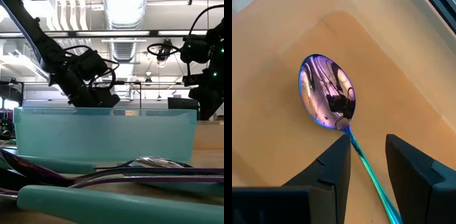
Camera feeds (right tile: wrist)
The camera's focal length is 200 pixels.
The horizontal and vertical correction to target the purple iridescent spoon at (326, 90) is 3.0 cm left and 1.7 cm up.
The horizontal offset in the image from the tool tip to the tray at (436, 124) is 7.4 cm right.
Seen from the camera, the tray at (436, 124) lies at a depth of 20.6 cm.
The fingertips would draw level with the purple iridescent spoon at (326, 90) after a forward move of 5.0 cm.
